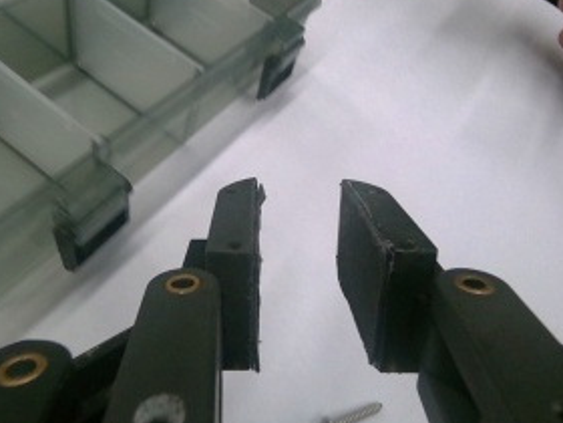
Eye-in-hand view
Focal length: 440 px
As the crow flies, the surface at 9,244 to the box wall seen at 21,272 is 0.028 metres.
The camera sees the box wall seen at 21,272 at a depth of 0.130 metres.
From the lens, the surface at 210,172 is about 0.186 metres away.
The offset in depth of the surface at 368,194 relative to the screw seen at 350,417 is -0.050 metres.
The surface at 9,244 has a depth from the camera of 0.107 metres.
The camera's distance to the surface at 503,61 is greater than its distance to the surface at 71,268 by 0.186 metres.
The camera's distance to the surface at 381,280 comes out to 0.079 metres.
